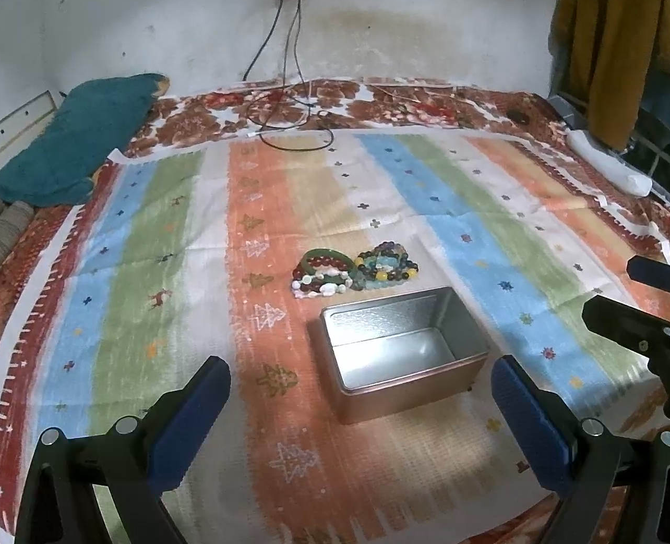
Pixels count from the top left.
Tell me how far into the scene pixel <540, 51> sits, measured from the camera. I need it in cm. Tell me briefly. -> The depth is 94.5 cm.
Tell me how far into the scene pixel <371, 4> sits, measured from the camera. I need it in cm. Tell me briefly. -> The depth is 80.3 cm.
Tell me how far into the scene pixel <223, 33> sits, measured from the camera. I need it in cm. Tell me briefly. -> The depth is 79.6 cm.
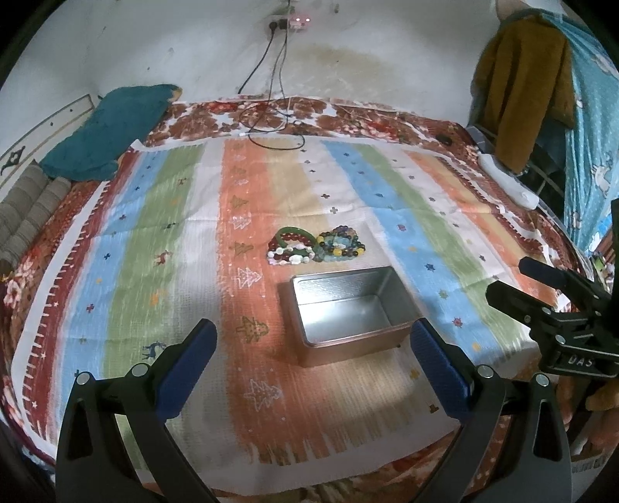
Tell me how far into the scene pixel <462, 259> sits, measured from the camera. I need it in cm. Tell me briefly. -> The depth is 44.7 cm.
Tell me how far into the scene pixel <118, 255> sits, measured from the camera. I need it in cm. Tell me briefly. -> The depth is 32.1 cm.
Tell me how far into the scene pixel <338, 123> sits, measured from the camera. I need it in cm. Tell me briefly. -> The depth is 86.9 cm.
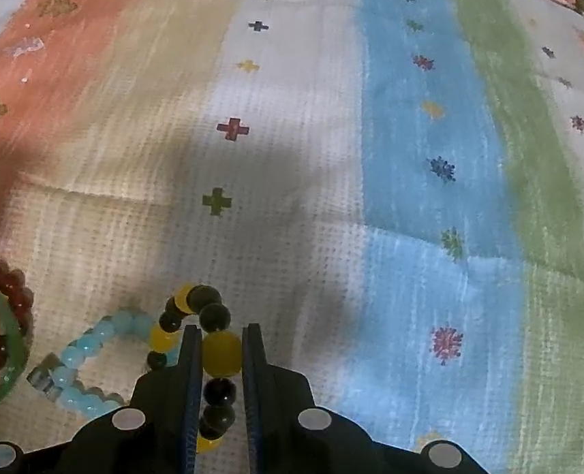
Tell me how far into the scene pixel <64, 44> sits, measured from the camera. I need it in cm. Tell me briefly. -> The depth is 27.3 cm.
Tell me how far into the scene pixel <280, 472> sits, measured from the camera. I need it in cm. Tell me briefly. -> The depth is 6.8 cm.
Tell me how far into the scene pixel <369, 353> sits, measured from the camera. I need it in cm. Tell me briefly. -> The depth is 20.7 cm.
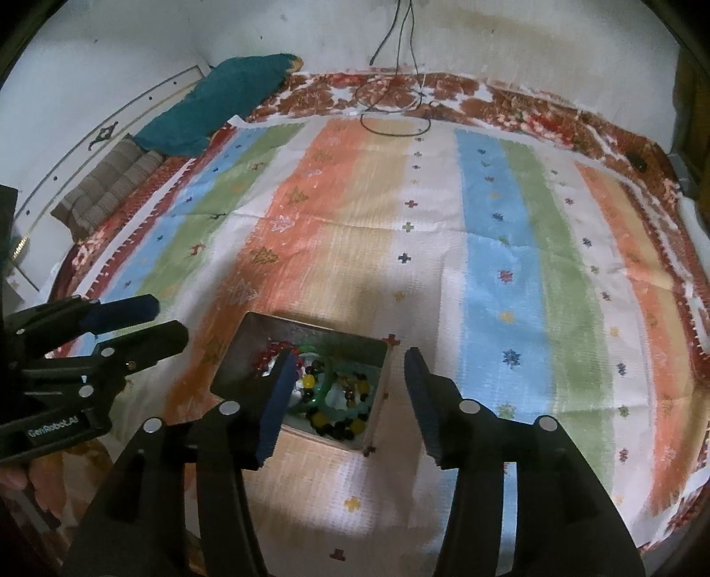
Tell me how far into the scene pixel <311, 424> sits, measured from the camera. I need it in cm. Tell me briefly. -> The depth is 23.7 cm.
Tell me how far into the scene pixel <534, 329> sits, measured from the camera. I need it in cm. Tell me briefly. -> The depth is 27.1 cm.
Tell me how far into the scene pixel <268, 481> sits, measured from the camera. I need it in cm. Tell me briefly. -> The depth is 20.1 cm.
